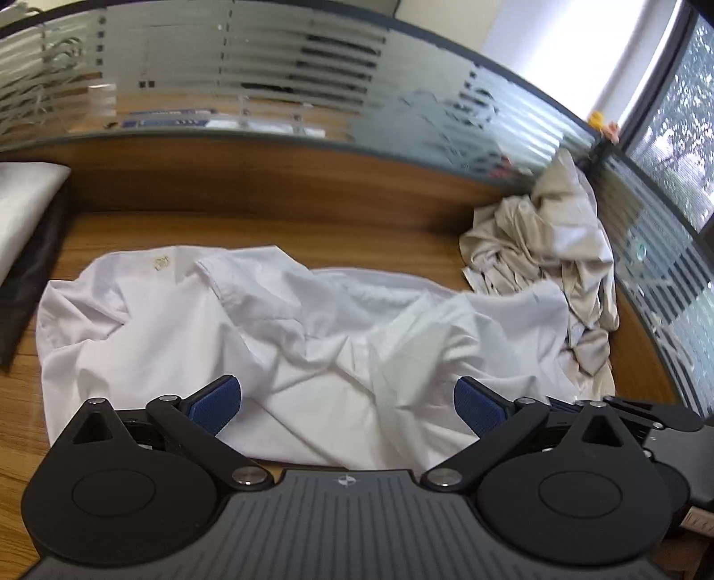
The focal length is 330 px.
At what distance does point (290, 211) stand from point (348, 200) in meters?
0.098

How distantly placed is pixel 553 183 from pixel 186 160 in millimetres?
633

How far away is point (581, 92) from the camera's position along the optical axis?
1086 mm

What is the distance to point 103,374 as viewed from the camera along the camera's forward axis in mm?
208

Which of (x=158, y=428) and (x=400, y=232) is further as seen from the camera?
(x=400, y=232)

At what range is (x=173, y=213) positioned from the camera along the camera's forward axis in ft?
1.524

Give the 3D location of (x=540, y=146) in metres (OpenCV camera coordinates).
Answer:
(0.369, -0.297, 0.540)

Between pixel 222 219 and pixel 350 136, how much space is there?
0.762 ft

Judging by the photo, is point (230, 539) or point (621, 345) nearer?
point (230, 539)

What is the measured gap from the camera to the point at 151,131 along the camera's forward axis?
1.196ft

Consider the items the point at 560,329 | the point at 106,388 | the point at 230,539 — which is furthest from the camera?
the point at 560,329

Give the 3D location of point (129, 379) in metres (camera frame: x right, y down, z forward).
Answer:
(-0.178, 0.065, 0.224)

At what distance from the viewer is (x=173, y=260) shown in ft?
1.215

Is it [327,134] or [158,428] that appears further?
[327,134]

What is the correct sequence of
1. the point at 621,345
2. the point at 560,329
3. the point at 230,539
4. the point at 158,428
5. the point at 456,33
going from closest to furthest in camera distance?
the point at 230,539 < the point at 158,428 < the point at 560,329 < the point at 621,345 < the point at 456,33

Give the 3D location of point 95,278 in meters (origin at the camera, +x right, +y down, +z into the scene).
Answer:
(-0.294, -0.023, 0.308)

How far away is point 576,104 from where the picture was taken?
44.83 inches

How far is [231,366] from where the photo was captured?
0.291 meters

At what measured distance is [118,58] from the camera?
0.892 ft

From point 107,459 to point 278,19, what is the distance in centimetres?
46.0

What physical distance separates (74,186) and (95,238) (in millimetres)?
100

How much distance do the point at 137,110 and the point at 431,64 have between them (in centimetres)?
41.8

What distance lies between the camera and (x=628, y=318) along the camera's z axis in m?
0.517
